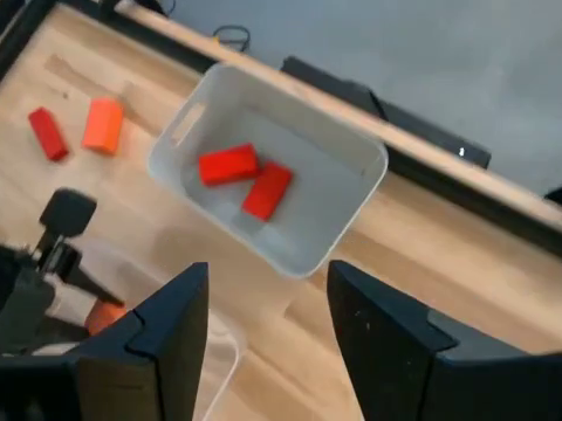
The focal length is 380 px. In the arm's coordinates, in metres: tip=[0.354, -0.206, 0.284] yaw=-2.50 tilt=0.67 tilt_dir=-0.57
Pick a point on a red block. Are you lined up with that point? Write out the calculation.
Red block: at (274, 179)
Going straight down, the gripper lands at: (326, 302)
Gap right in the image: about -0.045 m
Gap up in the image: about 0.127 m
Image right, in the arm's axes = (cos(yaw), sin(yaw)) = (cos(-2.50), sin(-2.50)) = (-0.801, -0.598)
Image up, in the arm's axes = (-sin(yaw), cos(yaw)) = (0.598, -0.801)
Move = gap right * image right + gap up * image up = -0.045 * (-0.801, -0.598) + 0.127 * (0.598, -0.801) = (0.112, -0.075) m
Goal = tip + move = (0.354, -0.206) + (0.112, -0.075) = (0.466, -0.281) m
Distance to move = sqrt(0.112^2 + (-0.075)^2) = 0.135 m
Lined up (within 0.02 m)? 0.135 >= 0.02, so no
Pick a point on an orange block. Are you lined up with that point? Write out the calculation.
Orange block: at (105, 109)
Going straight down, the gripper lands at: (326, 302)
Gap right in the image: about -0.245 m
Gap up in the image: about 0.228 m
Image right, in the arm's axes = (cos(yaw), sin(yaw)) = (cos(-2.50), sin(-2.50)) = (-0.801, -0.598)
Image up, in the arm's axes = (-sin(yaw), cos(yaw)) = (0.598, -0.801)
Move = gap right * image right + gap up * image up = -0.245 * (-0.801, -0.598) + 0.228 * (0.598, -0.801) = (0.333, -0.036) m
Goal = tip + move = (0.354, -0.206) + (0.333, -0.036) = (0.687, -0.242) m
Distance to move = sqrt(0.333^2 + (-0.036)^2) = 0.335 m
Lined up (within 0.02 m)? 0.335 >= 0.02, so no
